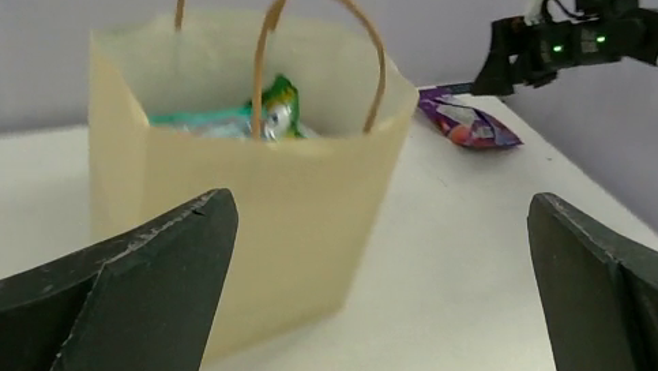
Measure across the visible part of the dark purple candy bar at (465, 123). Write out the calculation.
Actual span ~ 6.4 cm
Endpoints: (451, 141), (476, 110)
Span in the image = sqrt((476 - 451)**2 + (141 - 110)**2) = 40 px
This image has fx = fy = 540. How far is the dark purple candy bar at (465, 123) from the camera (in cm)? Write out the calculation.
Distance = focal length * actual span / span in the image = 540 * 6.4 / 40 = 86.4 cm
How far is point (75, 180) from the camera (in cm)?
58.2
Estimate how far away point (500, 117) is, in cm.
96.8
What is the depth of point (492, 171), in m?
0.828
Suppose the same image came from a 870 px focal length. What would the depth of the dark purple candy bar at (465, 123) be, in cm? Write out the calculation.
Distance = focal length * actual span / span in the image = 870 * 6.4 / 40 = 139.2 cm
